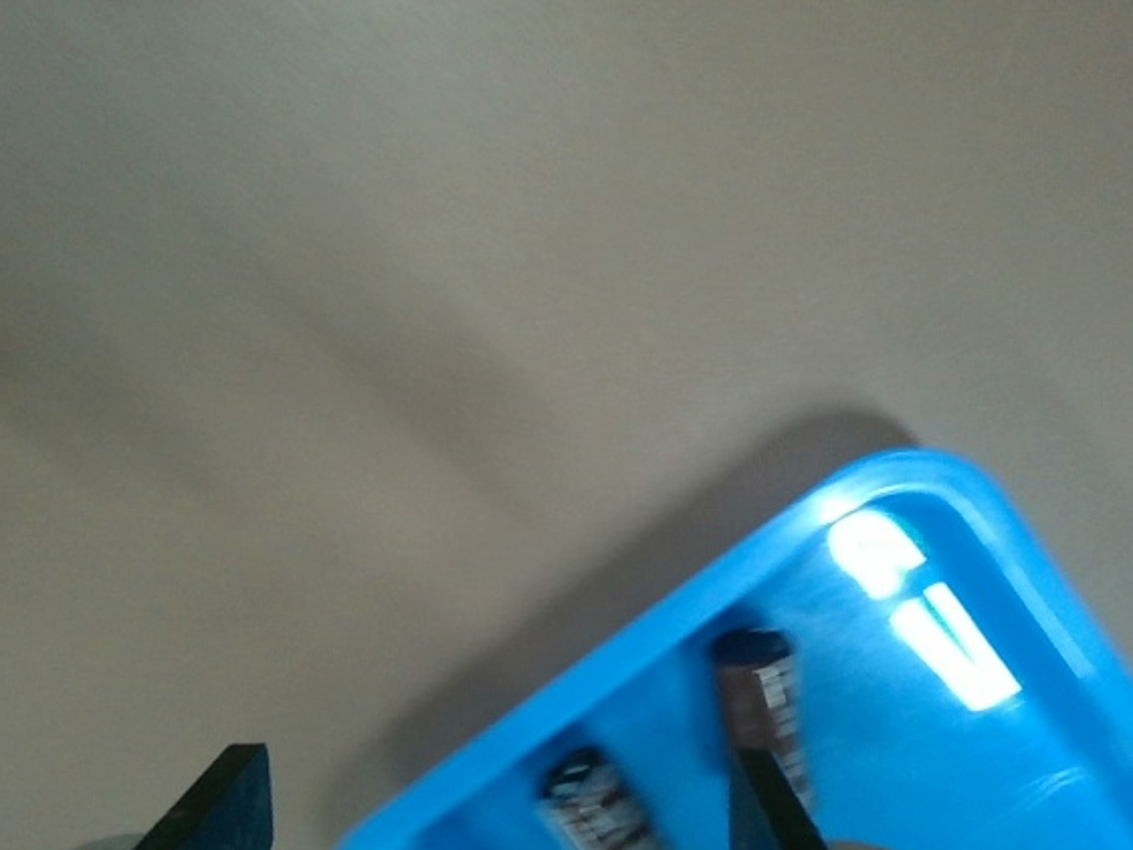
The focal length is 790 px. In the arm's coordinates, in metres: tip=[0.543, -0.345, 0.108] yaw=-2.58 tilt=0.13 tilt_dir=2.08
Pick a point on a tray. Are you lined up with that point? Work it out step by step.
Tray: pixel (1028, 806)
Where the gripper would land: (522, 599)
Gap right in the image ≈ 0.186 m
Gap up in the image ≈ -0.083 m
Image right, in the arm's axes = (cos(yaw), sin(yaw)) = (cos(-2.58), sin(-2.58)) = (-0.846, -0.533)
Image up, in the arm's axes = (-sin(yaw), cos(yaw)) = (0.533, -0.846)
Move = gap right * image right + gap up * image up = 0.186 * (-0.846, -0.533) + (-0.083) * (0.533, -0.846) = (-0.202, -0.029) m
Goal = tip + move = (0.543, -0.345) + (-0.202, -0.029) = (0.341, -0.374) m
Distance to move = sqrt((-0.202)^2 + (-0.029)^2) = 0.204 m
Lined up (within 0.02 m)? 0.204 >= 0.02, so no
